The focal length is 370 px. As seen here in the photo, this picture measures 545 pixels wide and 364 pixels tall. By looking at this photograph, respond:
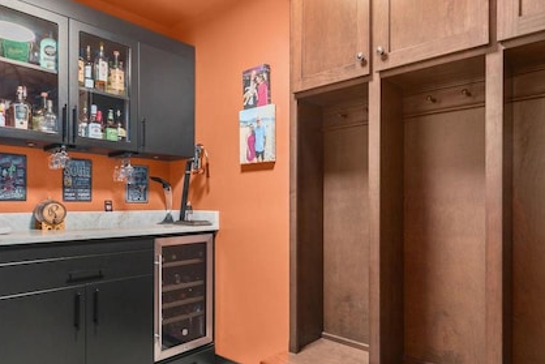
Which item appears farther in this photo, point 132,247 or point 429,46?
point 132,247

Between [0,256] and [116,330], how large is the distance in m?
0.79

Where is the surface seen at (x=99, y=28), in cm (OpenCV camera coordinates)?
(-117, -103, 251)

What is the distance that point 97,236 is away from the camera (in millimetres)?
2118

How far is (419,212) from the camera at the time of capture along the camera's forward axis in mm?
1879

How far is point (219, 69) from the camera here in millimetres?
2893

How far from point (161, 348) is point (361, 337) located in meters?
1.33

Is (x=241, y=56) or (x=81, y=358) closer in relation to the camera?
(x=81, y=358)

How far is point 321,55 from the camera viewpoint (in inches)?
75.5

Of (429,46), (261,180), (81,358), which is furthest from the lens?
(261,180)

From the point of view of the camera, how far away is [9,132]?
6.93 ft

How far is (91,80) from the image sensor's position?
2.53m

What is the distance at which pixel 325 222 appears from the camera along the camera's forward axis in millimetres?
2203

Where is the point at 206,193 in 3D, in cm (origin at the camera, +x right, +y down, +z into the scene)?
(-53, 10, 298)

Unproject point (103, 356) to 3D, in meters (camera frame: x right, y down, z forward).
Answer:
(-1.00, 1.03, 2.13)

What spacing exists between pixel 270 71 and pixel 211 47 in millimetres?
698

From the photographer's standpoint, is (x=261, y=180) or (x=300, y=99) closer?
(x=300, y=99)

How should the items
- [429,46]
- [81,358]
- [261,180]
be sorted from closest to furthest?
[429,46]
[81,358]
[261,180]

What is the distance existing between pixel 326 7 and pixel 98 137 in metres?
1.68

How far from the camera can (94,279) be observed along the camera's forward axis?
212cm

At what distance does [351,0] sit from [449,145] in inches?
32.3

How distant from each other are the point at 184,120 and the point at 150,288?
1340mm

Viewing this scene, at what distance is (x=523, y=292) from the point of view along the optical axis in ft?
5.18
